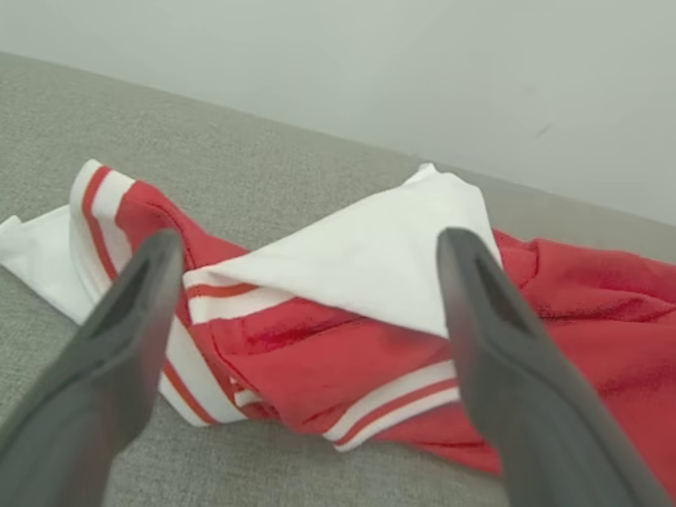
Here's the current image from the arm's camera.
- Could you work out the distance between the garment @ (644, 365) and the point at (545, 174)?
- around 17.7 inches
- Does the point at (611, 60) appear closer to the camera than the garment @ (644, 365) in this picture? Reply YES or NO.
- NO
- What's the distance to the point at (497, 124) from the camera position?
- around 26.7 inches
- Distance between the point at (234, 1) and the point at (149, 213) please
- around 18.6 inches
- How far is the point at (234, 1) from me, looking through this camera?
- around 24.2 inches
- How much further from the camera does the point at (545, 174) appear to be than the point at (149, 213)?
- around 19.6 inches
